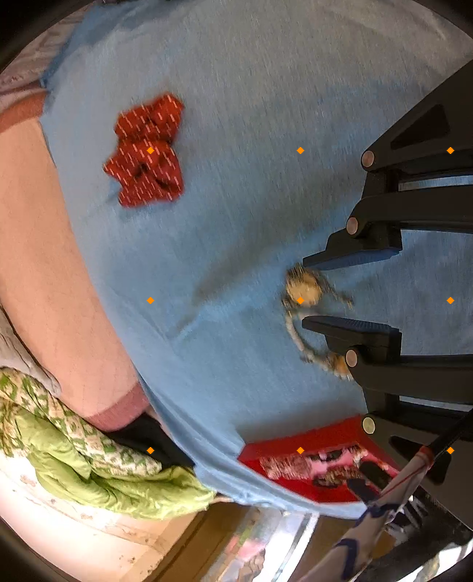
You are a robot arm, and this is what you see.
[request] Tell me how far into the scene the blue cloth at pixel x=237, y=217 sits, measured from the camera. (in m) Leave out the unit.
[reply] 0.150
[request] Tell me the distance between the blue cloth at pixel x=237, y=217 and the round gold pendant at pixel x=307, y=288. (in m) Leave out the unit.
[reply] 0.070
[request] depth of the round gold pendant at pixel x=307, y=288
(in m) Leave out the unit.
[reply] 0.153
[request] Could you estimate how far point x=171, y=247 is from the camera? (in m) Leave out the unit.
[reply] 0.189
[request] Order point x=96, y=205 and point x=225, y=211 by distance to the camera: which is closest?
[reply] point x=225, y=211
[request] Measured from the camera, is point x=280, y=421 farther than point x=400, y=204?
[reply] Yes
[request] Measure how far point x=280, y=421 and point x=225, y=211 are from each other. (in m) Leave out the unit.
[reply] 0.247
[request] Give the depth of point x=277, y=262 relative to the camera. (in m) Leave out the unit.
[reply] 0.153
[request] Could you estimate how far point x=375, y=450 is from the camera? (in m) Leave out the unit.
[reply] 0.163
